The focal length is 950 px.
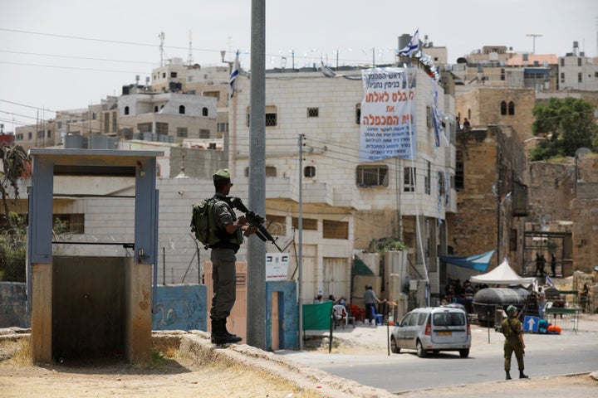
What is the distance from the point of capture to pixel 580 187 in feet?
216

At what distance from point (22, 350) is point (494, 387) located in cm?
1046

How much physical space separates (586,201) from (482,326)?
1647 centimetres

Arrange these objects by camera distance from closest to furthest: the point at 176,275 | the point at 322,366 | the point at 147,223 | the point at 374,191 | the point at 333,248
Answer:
the point at 147,223, the point at 322,366, the point at 176,275, the point at 333,248, the point at 374,191

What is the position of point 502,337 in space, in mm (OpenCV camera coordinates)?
(7370, 4998, 34469)

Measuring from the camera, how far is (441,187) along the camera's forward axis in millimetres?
50625

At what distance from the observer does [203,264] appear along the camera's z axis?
2939 centimetres

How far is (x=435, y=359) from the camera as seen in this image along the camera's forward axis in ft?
83.4

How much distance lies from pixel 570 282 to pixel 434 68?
17192 millimetres

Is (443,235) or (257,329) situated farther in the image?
(443,235)

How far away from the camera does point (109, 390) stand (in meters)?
7.05

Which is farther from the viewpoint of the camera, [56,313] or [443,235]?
[443,235]

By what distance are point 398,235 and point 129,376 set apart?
38.2 metres

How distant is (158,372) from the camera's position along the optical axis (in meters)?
8.49

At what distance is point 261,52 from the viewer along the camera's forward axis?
9.69 m

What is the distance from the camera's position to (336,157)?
4669cm

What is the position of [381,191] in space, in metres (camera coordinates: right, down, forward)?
(4.02, -0.34, 46.34)

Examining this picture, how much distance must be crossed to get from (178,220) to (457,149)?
28425 mm

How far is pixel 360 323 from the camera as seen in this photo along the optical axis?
35.5 meters

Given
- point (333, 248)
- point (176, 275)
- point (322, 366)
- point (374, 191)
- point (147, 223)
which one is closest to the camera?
point (147, 223)

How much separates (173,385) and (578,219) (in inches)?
1906

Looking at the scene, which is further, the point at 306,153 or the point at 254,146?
the point at 306,153

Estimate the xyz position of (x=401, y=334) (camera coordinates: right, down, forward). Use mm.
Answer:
(2956, 3914, 27484)
